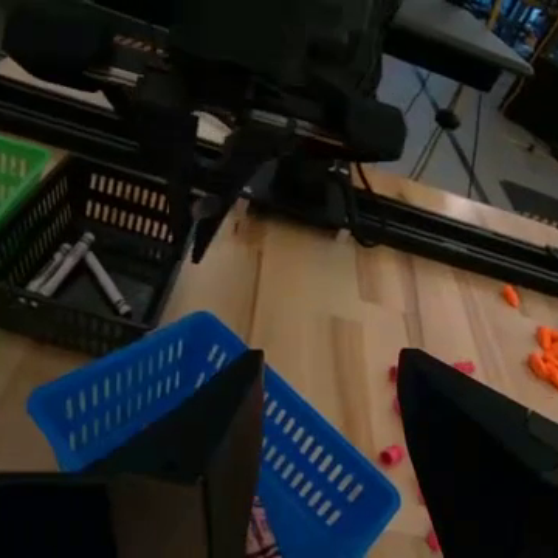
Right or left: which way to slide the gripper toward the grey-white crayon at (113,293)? left
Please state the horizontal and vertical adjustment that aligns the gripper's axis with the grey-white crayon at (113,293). Left: 132 millimetres, down: 77 millimetres
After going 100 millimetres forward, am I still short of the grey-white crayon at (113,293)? Yep
